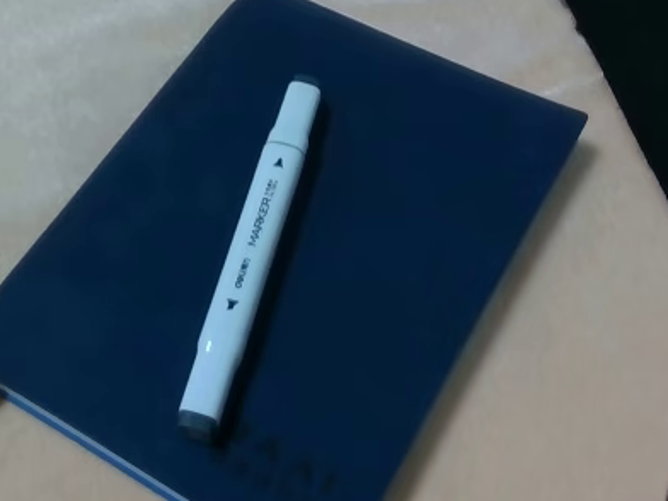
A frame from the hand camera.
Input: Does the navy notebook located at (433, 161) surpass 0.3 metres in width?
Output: no
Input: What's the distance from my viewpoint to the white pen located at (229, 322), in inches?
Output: ~14 inches
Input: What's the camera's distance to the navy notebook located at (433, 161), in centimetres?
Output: ~40 centimetres
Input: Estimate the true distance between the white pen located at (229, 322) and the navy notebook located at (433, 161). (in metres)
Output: ~0.11 metres
